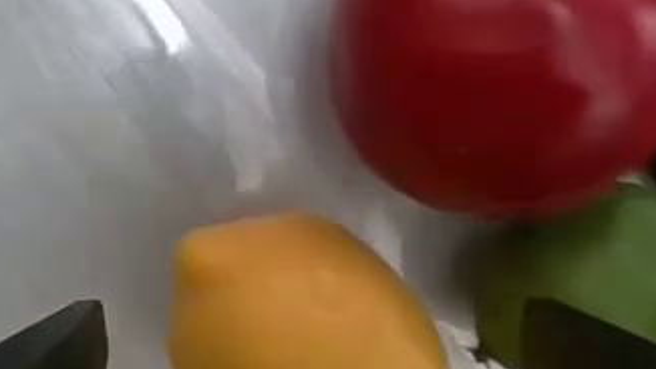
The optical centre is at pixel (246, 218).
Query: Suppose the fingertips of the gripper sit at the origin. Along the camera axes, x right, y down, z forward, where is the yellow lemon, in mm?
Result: (1, 10, 17)
